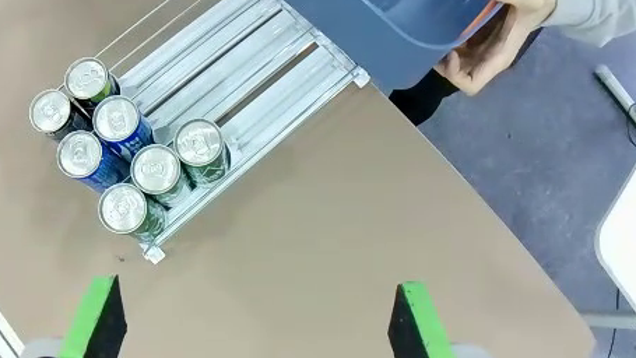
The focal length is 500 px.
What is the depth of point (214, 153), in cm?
51.3
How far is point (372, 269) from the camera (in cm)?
62.2
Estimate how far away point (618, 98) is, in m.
1.615
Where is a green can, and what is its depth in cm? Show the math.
Pixel: (201, 148)
Opposite edges: (184, 161), (224, 141)
Span in pixels = sqrt((224 - 184)**2 + (161 - 141)**2) = 45 px
Physical span ~ 4.6 cm
Depth = focal length * physical span / span in pixels = 500 * 4.6 / 45 = 51.1 cm
